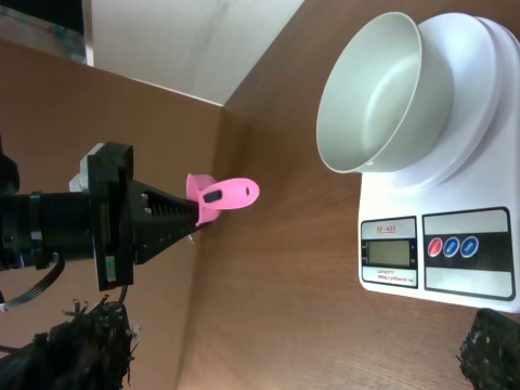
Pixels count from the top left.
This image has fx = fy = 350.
Taking leftward in the camera view as positive, is the sideways position of the blue MODE button at (x=471, y=244) minus that of the gripper positive or negative?
[a] positive [b] negative
=> [b] negative
Would a small leftward shift of the gripper, as seen by the wrist camera, take it away from or toward the blue MODE button at (x=471, y=244)?
[a] away from [b] toward
=> [a] away from
